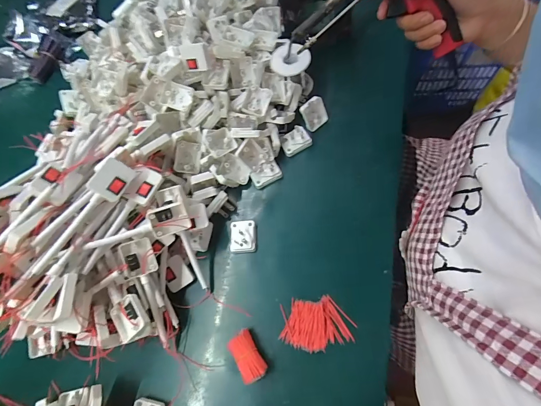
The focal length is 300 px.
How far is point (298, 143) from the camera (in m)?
0.50
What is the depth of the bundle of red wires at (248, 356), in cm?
39.7
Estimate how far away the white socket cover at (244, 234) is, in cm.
46.4
